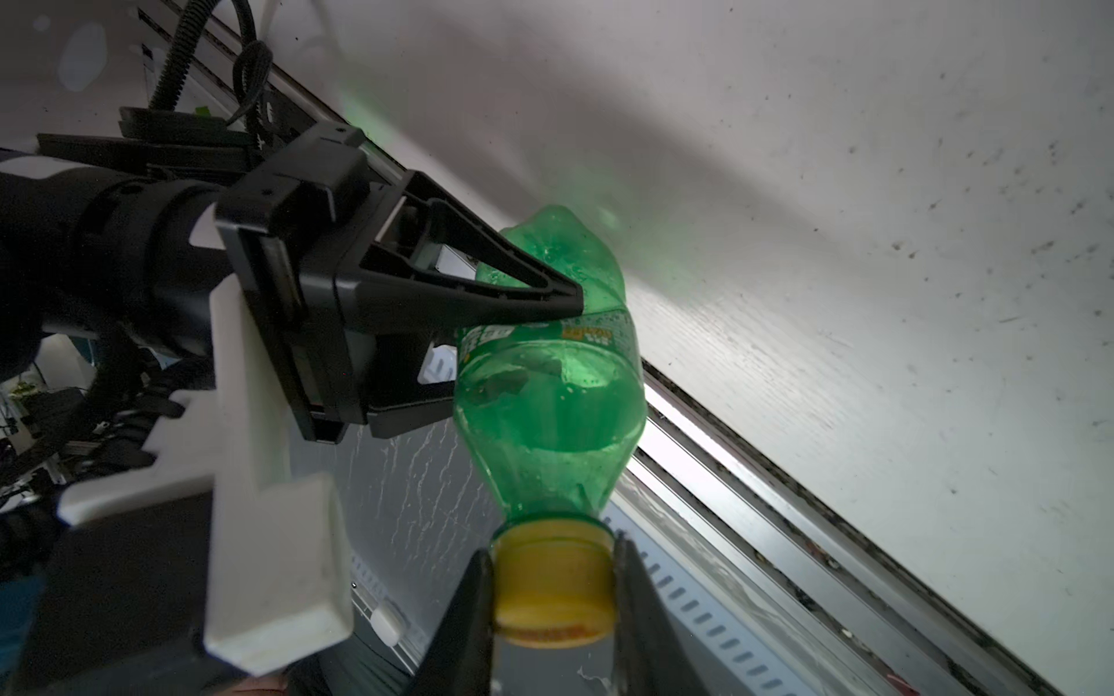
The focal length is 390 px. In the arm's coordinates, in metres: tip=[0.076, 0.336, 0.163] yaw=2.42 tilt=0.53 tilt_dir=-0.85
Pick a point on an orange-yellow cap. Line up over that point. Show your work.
Orange-yellow cap: at (552, 597)
Where the gripper would land: (556, 566)
Error right in the picture ≈ 0.005 m
Error up in the picture ≈ 0.006 m, after correcting for the viewing angle (in raw pixels, the point is below the landing spot)
Picture right, in the arm's axes = (cos(yaw), sin(yaw)) = (cos(2.42), sin(2.42)) = (-0.751, 0.661)
Picture up, in the arm's axes = (-sin(yaw), cos(yaw)) = (-0.661, -0.751)
Move = error right * picture right + error up * picture up = 0.005 * (-0.751, 0.661) + 0.006 * (-0.661, -0.751) = (-0.008, -0.001) m
New position = tip + move = (0.076, 0.336) + (-0.008, -0.001) = (0.068, 0.335) m
Length of the move = sqrt((-0.008)^2 + (-0.001)^2) = 0.008 m
Lined up to begin with (within 0.02 m)? 0.008 < 0.02, so yes
